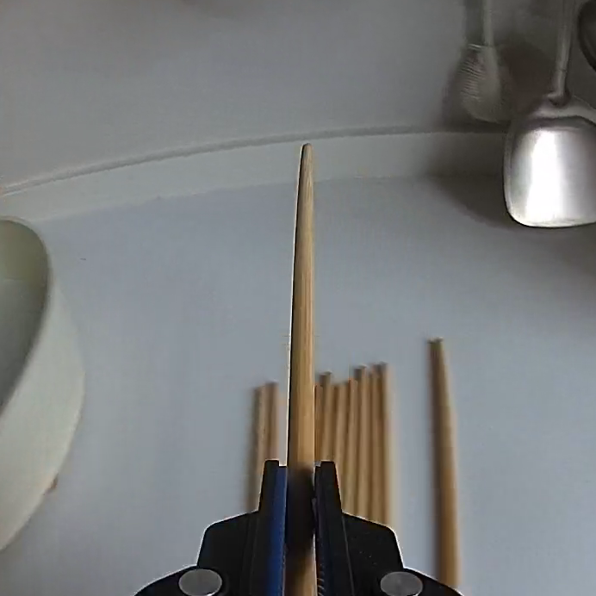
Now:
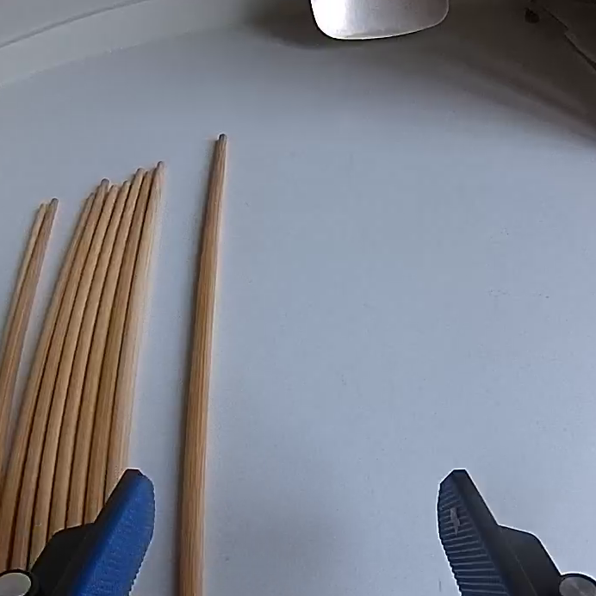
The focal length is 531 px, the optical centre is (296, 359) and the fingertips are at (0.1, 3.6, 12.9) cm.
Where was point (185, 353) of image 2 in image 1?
[436, 562]
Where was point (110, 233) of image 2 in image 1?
[349, 436]
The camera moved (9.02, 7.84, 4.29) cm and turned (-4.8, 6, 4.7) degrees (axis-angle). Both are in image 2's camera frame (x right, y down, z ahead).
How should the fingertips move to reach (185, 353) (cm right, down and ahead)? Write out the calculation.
Same point in image 1: (436, 562)
Lens distortion: too large to triangulate
Depth by eye: about 19.9 cm
Right of the camera = (x - centre x) * depth / focal length = (185 - 296) * 19.9 / 531 = -4.2 cm
Down from the camera = (y - centre y) * depth / focal length = (353 - 359) * 19.9 / 531 = -0.2 cm
Offset = (right, down, depth) - fingertips = (-4.2, -0.2, 19.9) - (0.1, 3.6, 12.9) = (-4.3, -3.8, 7.0) cm
Between the fingers? no
